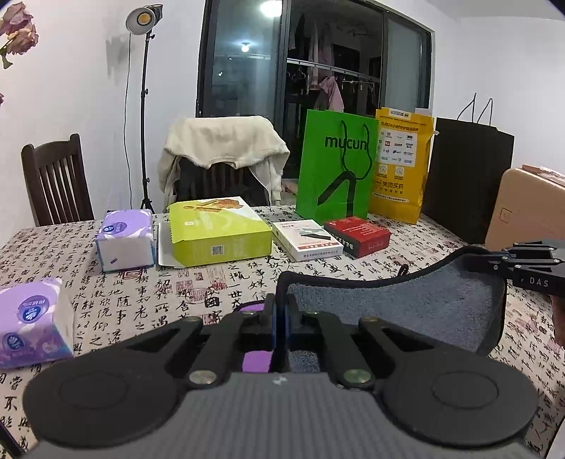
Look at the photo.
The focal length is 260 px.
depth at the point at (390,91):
2.191 meters
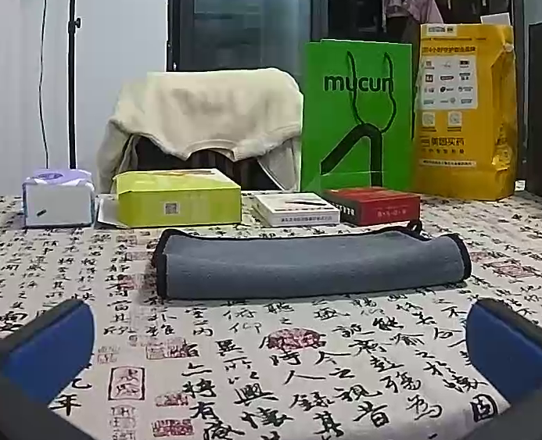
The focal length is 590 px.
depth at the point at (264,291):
0.516 meters
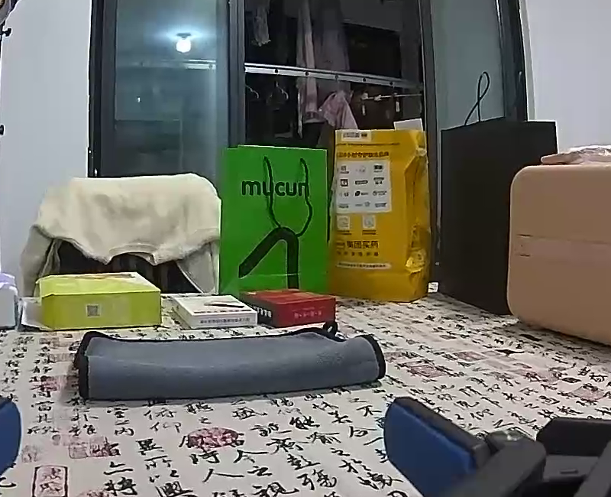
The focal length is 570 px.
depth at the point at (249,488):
0.340 meters
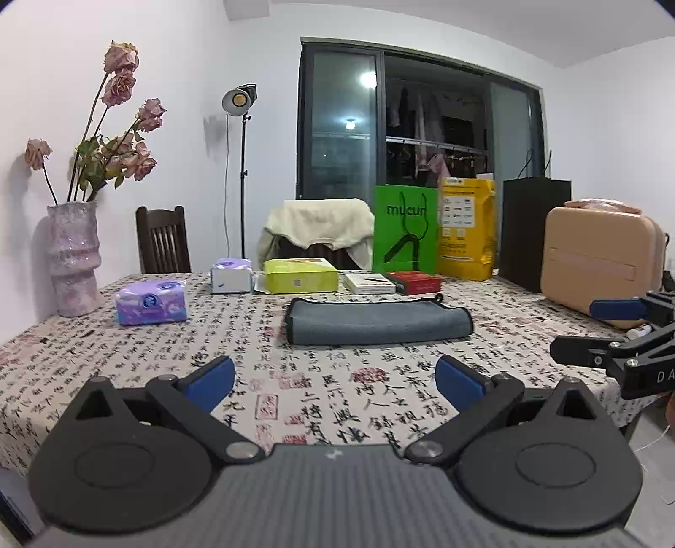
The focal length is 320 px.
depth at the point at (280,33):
1.888 meters
